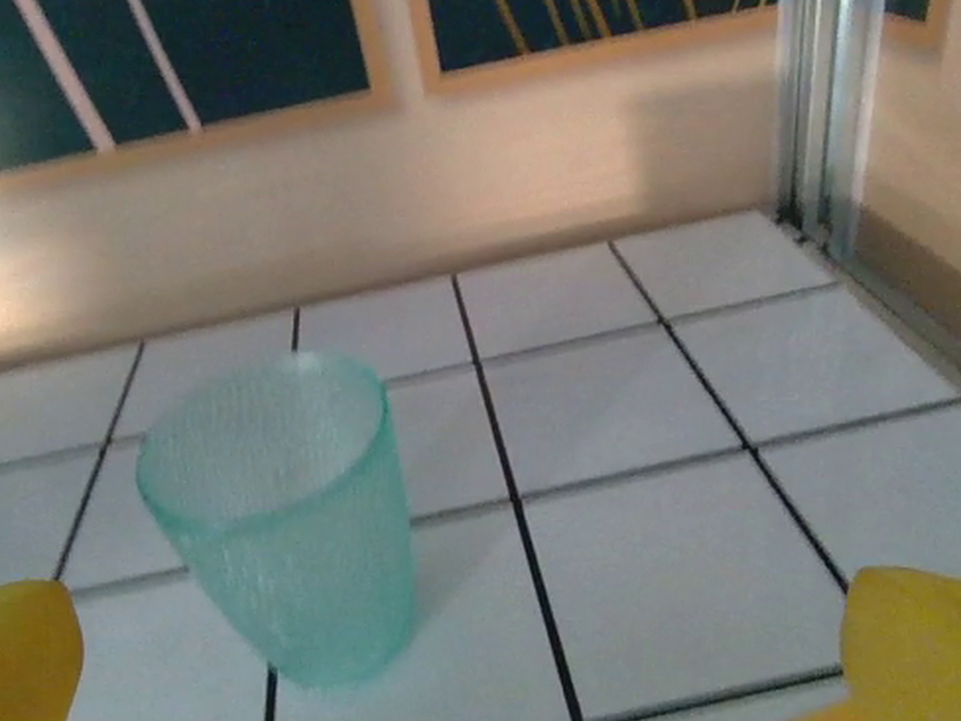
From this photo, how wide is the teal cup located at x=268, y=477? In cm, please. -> 6.9 centimeters
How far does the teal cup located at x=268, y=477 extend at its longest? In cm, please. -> 10.8 centimeters
